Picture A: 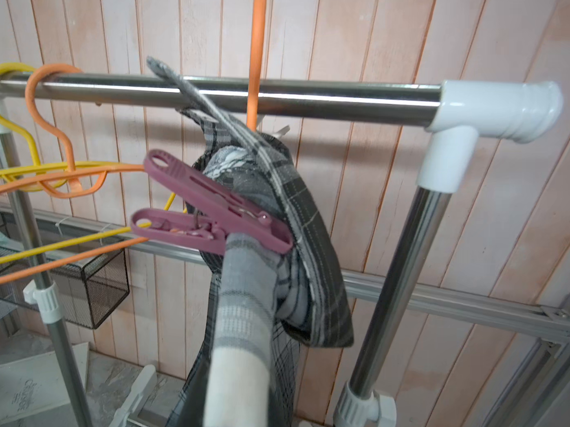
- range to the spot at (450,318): 20.3 inches.
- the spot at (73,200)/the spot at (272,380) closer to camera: The spot at (272,380).
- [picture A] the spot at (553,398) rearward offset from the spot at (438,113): 12.4 inches.
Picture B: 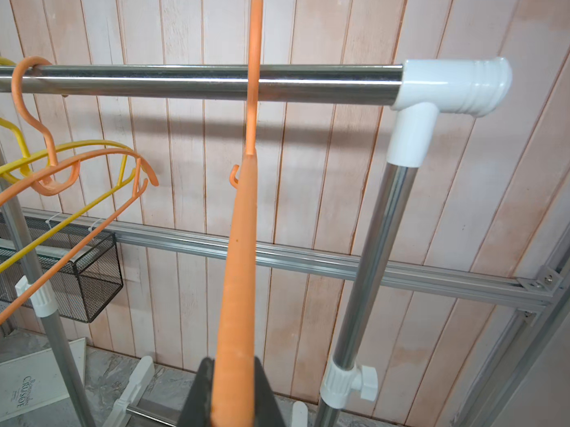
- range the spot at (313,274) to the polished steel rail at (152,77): 17.3 inches.
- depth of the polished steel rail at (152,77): 7.9 inches.
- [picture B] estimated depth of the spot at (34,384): 22.1 inches.
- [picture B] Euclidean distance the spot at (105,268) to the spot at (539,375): 33.2 inches.
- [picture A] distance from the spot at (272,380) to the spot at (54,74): 11.0 inches.
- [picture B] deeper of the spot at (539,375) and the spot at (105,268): The spot at (105,268).
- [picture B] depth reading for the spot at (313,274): 21.9 inches.
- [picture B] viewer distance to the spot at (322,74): 7.5 inches.
